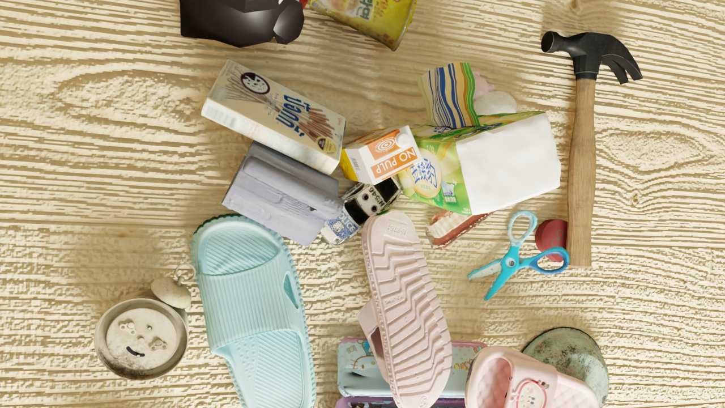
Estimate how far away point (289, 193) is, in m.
0.512
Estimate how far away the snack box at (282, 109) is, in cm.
56.7
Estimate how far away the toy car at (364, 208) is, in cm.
62.0
